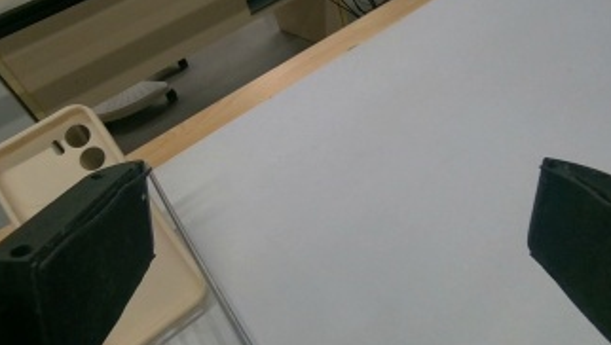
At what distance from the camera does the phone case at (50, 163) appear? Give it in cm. 28.6 centimeters or so.
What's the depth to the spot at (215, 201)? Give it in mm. About 359 millimeters from the camera.
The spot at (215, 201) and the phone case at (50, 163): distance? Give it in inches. Just about 5.1 inches.
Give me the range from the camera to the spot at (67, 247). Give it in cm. The camera is 6.5 centimeters from the spot at (67, 247).
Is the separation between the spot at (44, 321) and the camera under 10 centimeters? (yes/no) yes
